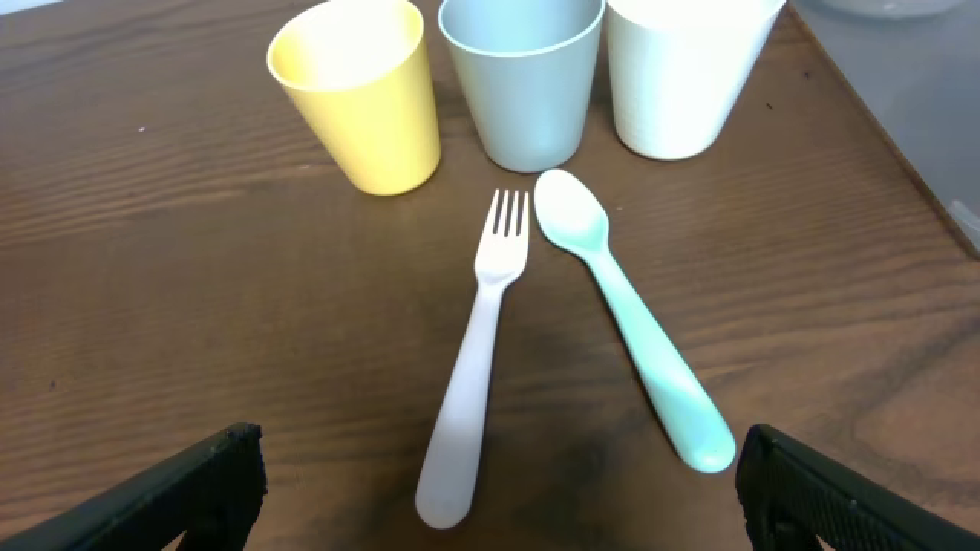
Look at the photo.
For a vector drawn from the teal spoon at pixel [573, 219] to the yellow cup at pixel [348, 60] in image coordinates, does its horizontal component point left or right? Left.
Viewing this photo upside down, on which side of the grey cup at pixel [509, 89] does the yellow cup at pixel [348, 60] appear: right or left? Right.
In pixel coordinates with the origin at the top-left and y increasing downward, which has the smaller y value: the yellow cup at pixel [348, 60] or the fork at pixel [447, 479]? The yellow cup.
